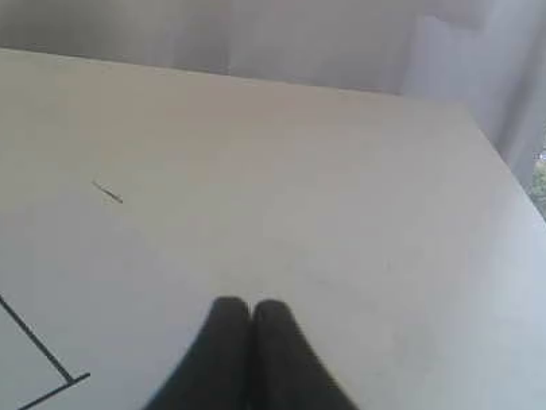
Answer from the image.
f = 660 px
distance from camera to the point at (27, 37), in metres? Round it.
0.71

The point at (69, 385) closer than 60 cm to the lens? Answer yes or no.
Yes.

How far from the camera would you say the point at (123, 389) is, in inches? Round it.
13

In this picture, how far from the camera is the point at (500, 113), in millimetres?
757

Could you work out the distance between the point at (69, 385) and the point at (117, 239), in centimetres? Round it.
12

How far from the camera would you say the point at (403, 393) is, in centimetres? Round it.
35

